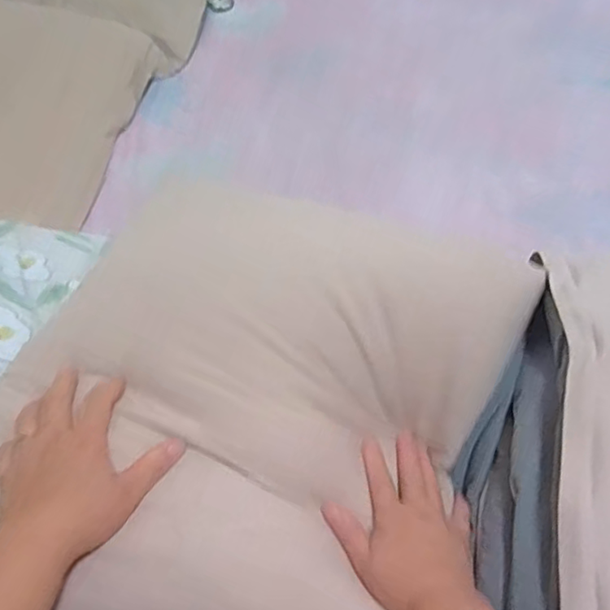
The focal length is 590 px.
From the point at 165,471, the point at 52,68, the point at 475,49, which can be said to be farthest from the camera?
the point at 475,49

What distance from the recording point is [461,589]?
40.8 cm

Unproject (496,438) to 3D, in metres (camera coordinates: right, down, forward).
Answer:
(0.174, 0.122, 0.513)

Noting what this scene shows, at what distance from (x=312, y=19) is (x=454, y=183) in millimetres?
475

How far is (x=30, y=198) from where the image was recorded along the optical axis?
84.9cm

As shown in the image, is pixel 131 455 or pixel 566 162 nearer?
pixel 131 455

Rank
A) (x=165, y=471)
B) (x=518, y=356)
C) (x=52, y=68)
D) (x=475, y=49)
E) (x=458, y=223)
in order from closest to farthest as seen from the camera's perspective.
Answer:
(x=165, y=471) → (x=518, y=356) → (x=458, y=223) → (x=52, y=68) → (x=475, y=49)

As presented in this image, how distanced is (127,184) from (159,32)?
0.329 meters

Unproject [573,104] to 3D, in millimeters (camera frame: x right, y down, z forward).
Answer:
(403, -297, 875)

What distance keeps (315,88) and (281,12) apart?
235 mm

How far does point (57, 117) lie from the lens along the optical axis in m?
0.878

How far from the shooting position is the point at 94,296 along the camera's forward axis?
0.564 m

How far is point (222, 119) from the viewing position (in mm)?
956

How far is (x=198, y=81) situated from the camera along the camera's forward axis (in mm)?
1014

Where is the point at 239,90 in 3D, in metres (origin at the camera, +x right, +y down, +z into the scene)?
(-0.102, -0.342, 0.994)

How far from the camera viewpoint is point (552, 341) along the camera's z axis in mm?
494

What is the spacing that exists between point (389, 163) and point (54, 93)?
1.574ft

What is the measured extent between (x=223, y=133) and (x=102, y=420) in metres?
0.586

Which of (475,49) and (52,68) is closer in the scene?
(52,68)

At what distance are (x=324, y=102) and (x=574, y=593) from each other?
794mm

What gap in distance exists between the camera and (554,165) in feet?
2.659

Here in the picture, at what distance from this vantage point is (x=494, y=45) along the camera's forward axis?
0.982 meters
